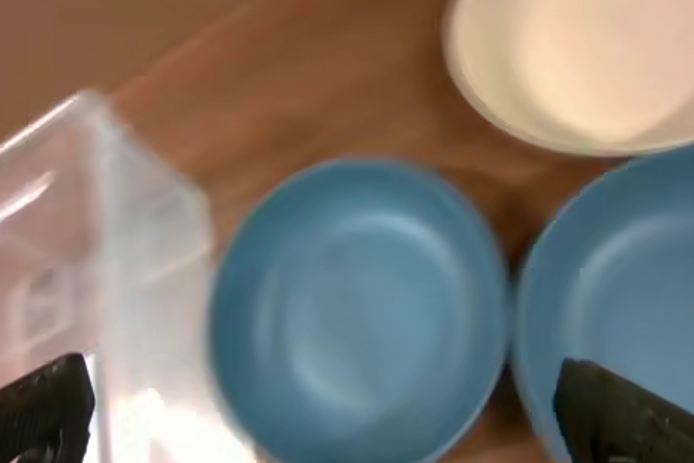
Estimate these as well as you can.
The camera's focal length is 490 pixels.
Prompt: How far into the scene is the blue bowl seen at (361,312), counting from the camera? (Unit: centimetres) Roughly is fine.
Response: 34

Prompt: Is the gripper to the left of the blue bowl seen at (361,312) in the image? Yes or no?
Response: yes

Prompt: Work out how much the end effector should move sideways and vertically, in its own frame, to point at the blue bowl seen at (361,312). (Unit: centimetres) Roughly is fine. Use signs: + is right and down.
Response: 2, 14

